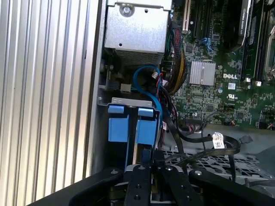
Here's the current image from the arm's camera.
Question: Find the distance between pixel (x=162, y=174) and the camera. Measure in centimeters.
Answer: The camera is 10.8 centimeters from pixel (x=162, y=174).

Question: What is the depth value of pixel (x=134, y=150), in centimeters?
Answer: The depth is 19.6 centimeters.

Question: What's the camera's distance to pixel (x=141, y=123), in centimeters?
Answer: Maybe 18.5 centimeters.

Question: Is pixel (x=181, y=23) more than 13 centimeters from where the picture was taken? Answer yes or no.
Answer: yes

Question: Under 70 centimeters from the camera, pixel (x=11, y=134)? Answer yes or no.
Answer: yes

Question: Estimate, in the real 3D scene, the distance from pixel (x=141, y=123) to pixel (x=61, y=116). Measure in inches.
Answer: Straight line: 9.0 inches.

